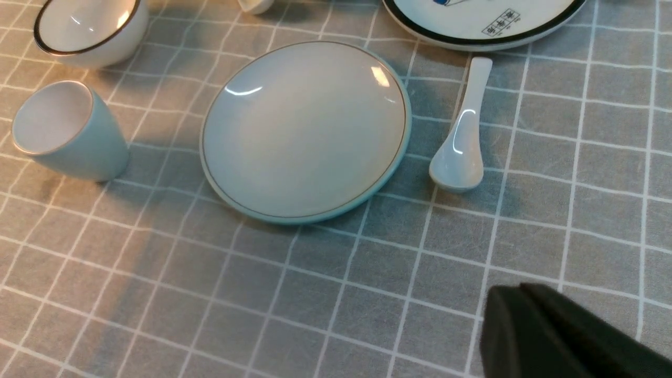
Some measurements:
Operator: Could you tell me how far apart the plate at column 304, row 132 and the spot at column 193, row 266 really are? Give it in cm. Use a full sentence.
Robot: The spot at column 193, row 266 lies at a distance from the plate at column 304, row 132 of about 14.6cm.
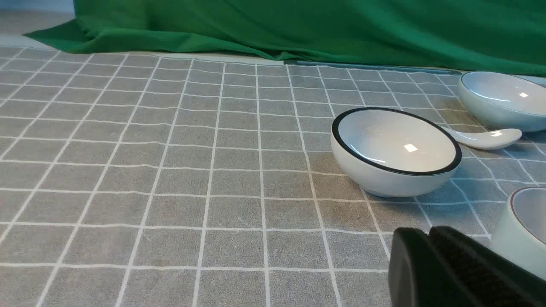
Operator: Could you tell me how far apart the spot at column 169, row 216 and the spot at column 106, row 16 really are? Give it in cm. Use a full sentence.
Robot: The spot at column 106, row 16 lies at a distance from the spot at column 169, row 216 of about 40.7cm.
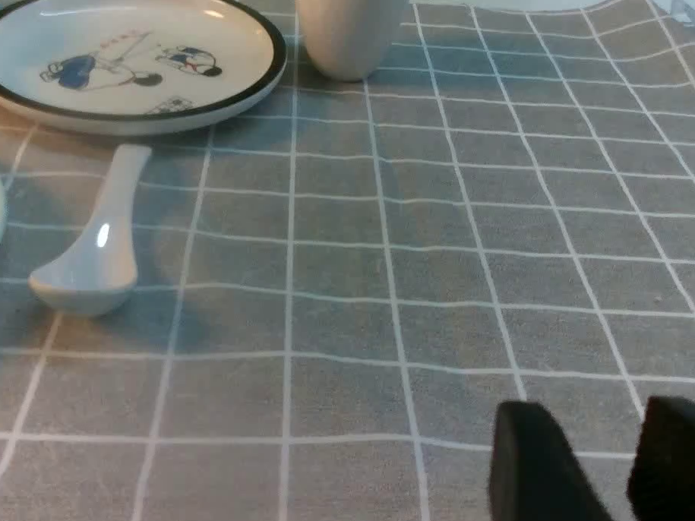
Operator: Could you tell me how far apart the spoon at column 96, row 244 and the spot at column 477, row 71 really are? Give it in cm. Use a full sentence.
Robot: The spot at column 477, row 71 lies at a distance from the spoon at column 96, row 244 of about 32.1cm.
